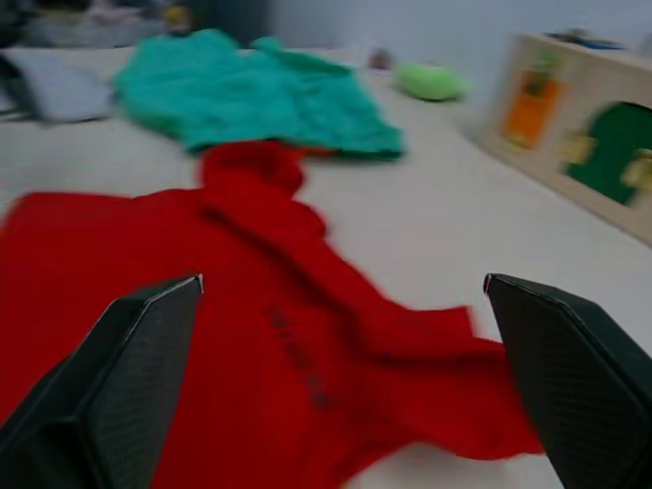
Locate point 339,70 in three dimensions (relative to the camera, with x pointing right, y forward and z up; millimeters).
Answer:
(18, 546, 234)

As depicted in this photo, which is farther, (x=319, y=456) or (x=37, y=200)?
(x=37, y=200)

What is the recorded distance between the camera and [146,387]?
0.069 meters

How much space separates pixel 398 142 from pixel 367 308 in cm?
26.3

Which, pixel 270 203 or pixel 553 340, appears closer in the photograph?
pixel 553 340

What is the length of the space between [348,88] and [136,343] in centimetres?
48.8

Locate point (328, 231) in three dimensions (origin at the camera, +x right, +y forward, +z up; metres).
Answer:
(0.002, 0.302, 0.007)

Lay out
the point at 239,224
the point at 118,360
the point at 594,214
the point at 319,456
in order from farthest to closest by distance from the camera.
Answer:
the point at 594,214 → the point at 239,224 → the point at 319,456 → the point at 118,360

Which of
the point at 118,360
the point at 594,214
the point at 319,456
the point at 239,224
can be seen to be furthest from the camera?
the point at 594,214

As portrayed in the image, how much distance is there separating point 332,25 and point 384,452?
83.0 cm

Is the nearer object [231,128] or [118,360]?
[118,360]

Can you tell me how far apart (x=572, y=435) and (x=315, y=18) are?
0.920m

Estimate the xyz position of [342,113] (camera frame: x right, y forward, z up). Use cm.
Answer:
(1.9, 46.3, 14.8)

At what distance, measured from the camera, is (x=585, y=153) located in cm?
38.5

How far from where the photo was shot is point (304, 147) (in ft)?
1.317

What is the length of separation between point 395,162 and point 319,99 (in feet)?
0.467

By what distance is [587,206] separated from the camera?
0.376 m

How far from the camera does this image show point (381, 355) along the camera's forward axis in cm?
19.4

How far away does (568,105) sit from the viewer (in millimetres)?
386

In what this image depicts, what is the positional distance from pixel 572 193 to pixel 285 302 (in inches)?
12.86

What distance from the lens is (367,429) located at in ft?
0.566

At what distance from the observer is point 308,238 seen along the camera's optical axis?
0.258m

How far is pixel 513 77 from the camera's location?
1.388 ft
